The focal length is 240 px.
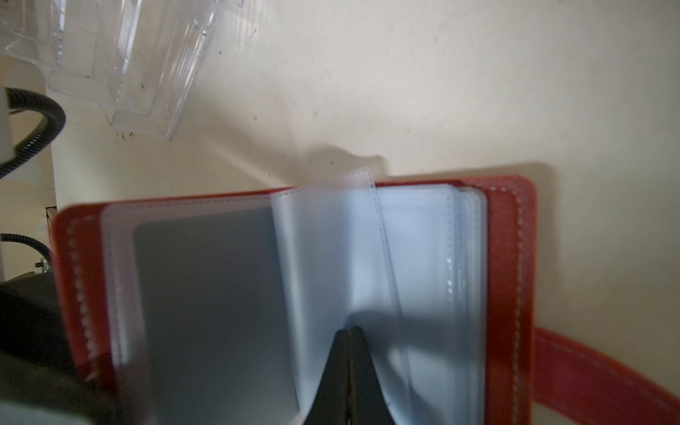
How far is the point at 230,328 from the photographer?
8.1cm

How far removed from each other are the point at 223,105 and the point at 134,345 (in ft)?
0.34

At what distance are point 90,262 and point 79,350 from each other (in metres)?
0.02

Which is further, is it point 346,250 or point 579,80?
point 346,250

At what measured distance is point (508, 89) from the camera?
6.3cm

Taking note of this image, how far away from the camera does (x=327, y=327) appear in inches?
3.81

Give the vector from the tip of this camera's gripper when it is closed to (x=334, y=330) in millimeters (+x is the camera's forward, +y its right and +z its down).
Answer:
(1, -5, -5)

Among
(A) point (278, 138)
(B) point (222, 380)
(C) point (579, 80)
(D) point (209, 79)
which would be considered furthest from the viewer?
(D) point (209, 79)

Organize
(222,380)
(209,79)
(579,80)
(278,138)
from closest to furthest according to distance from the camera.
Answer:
(579,80)
(222,380)
(278,138)
(209,79)

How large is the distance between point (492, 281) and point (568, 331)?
0.02 meters

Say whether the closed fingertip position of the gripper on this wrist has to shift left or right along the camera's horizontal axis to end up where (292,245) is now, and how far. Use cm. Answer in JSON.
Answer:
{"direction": "left", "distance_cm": 2.2}

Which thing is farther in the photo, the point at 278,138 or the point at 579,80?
the point at 278,138

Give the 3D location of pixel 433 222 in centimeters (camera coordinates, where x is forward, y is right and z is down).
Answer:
(7.3, 2.7, 0.4)

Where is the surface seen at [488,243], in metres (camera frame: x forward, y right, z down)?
(0.069, 0.041, 0.009)

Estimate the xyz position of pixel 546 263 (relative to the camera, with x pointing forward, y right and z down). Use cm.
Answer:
(6.5, 5.5, 1.4)

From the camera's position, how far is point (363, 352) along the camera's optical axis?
0.08 m

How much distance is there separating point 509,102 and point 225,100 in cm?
12.4

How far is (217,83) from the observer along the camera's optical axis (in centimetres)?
12.5

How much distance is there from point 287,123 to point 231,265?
5.8cm

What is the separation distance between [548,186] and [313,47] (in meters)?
0.09

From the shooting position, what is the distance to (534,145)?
6.2 cm

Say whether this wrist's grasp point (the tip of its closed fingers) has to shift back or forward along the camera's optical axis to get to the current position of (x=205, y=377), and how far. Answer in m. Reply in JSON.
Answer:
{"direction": "back", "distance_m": 0.022}

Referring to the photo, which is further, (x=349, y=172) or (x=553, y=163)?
(x=349, y=172)

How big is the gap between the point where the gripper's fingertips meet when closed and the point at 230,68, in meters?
0.13

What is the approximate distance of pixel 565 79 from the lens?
2.25 inches

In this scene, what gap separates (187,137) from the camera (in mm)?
146

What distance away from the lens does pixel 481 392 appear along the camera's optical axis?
0.07m
